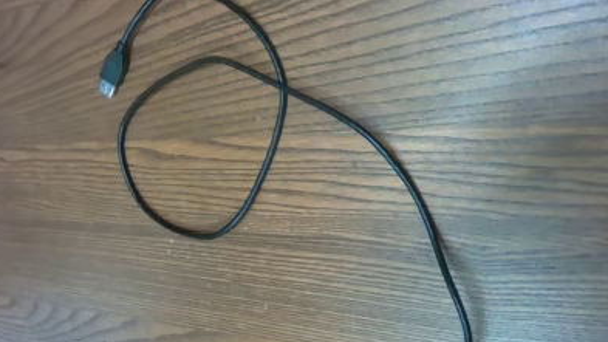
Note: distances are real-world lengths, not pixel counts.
The straight-line distance between the point at (477,58) and the point at (512,160) is 62mm.
Seen from the camera, the point at (475,14) lies at a depth of 280mm.
The camera sees the point at (472,163) at a depth of 296mm.
By my estimate, the point at (138,249) is 445mm from the camera.
